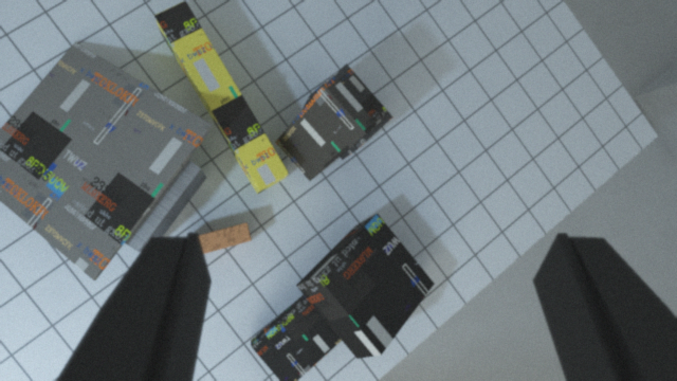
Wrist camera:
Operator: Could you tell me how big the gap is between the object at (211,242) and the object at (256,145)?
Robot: Approximately 3.4 centimetres.
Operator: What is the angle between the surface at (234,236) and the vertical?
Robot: Approximately 90 degrees.
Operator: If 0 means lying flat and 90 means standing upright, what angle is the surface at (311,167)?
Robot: Approximately 68 degrees.
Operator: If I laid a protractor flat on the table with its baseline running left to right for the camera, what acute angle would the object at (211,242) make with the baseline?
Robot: Approximately 16 degrees.
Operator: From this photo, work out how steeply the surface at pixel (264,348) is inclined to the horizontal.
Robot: Approximately 0 degrees.
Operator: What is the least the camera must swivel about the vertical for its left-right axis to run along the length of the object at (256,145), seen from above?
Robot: Approximately 59 degrees.
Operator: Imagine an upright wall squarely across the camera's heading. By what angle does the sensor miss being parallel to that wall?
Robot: Approximately 78 degrees.
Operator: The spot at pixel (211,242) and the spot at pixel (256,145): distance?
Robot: Approximately 11.1 centimetres.
